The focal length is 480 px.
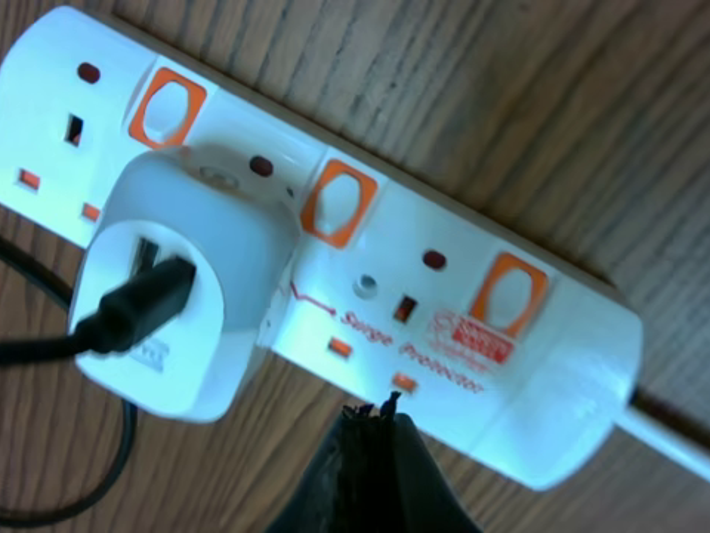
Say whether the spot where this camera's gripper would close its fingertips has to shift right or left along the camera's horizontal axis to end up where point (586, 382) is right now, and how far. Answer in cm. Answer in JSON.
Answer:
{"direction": "right", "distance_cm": 6.1}

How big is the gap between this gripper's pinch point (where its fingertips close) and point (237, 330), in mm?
44

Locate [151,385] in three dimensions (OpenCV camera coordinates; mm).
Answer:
(-51, 30, 125)

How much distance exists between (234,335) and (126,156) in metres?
0.066

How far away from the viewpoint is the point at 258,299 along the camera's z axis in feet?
0.378

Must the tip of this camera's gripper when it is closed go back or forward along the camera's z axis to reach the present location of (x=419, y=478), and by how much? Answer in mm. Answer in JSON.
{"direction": "back", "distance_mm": 28}

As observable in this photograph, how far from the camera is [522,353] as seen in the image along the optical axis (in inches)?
5.30

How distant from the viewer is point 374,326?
0.142m

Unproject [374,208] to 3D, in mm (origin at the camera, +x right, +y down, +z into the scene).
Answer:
(6, -16, 134)

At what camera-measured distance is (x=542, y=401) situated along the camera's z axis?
13.9 centimetres

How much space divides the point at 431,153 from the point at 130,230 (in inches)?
3.41

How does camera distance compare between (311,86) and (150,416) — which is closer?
(311,86)

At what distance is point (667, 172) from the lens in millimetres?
134

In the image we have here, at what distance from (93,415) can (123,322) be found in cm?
15.1

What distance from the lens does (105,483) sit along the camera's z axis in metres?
0.229

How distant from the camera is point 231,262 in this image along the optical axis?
0.358ft

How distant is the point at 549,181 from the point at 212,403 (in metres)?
0.115

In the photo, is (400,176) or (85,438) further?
(85,438)

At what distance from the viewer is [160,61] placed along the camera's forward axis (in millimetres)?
136

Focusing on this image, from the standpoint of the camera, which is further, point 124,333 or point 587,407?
point 587,407

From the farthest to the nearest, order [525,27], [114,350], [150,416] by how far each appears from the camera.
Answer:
[150,416] → [525,27] → [114,350]

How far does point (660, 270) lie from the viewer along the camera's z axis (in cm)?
14.4

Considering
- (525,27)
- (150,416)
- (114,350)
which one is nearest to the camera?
(114,350)

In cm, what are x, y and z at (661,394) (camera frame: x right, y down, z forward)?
(10.5, 4.4, 15.7)

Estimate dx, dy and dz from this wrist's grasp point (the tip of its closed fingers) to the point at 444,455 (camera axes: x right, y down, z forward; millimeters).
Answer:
(29, 39, 90)

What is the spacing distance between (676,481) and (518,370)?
9.0cm

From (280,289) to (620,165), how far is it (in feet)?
0.343
